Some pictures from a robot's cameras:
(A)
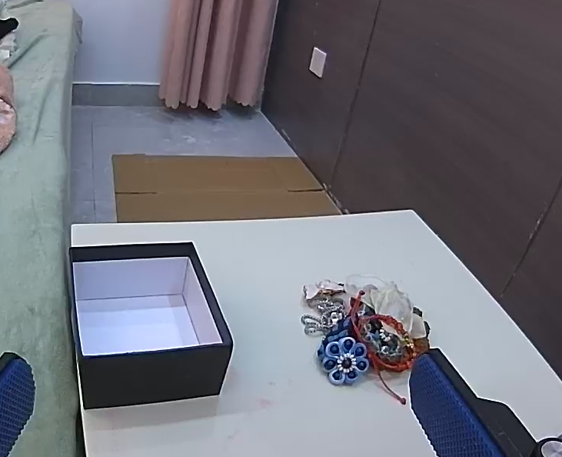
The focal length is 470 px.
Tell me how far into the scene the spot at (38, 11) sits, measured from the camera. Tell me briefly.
1.28 m.

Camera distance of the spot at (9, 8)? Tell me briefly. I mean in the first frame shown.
Around 1.28 m.

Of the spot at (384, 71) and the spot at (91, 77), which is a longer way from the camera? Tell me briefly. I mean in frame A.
the spot at (91, 77)

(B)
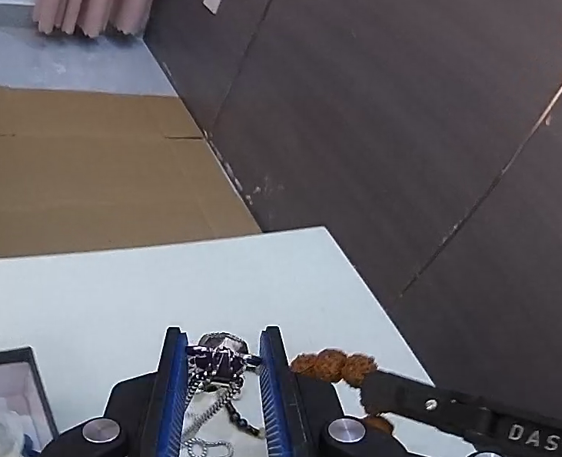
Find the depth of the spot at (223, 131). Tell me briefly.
1.34 m from the camera.

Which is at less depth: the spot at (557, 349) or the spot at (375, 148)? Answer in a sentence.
The spot at (557, 349) is in front.

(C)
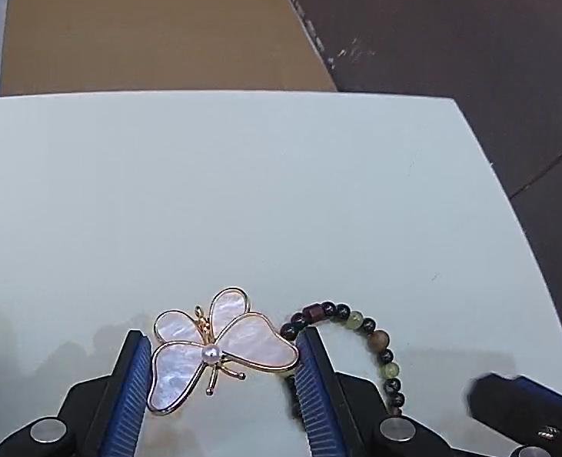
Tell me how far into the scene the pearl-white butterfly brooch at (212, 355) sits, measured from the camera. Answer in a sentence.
I'd estimate 0.13 m.

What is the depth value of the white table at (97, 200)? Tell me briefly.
Around 0.19 m.

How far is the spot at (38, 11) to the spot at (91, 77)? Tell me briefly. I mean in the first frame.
About 0.50 m.

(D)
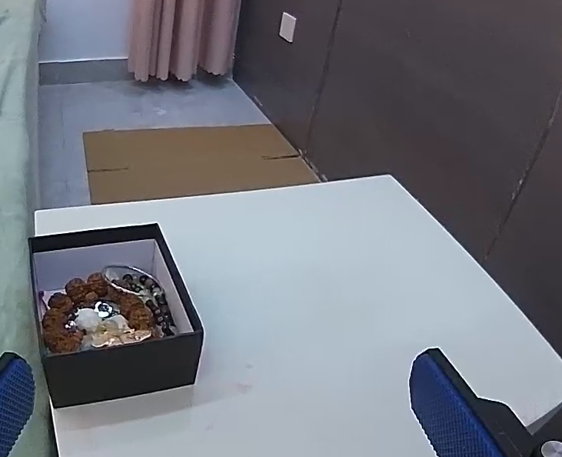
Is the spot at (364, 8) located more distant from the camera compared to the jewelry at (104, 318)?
Yes

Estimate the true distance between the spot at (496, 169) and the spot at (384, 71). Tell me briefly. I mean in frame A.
Roughly 0.49 m in a straight line.

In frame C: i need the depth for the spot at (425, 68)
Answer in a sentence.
It's about 0.80 m away.

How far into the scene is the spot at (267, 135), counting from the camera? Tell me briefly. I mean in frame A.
Maybe 1.91 m.

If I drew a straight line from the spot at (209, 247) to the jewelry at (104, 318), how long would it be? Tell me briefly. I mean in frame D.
Around 0.15 m, point to point.

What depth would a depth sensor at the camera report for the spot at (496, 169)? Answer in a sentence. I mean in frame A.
The spot at (496, 169) sits about 0.92 m away.

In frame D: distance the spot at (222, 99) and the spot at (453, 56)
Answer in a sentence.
It comes to 1.11 m.

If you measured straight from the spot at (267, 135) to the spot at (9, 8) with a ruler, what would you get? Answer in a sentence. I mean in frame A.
The distance is about 1.12 m.

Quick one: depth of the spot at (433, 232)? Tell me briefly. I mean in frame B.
0.83 m.

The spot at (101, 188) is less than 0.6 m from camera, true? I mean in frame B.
No

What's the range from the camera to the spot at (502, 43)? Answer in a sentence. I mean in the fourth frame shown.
It's roughly 0.80 m from the lens.

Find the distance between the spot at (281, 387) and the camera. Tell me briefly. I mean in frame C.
Estimated at 0.19 m.

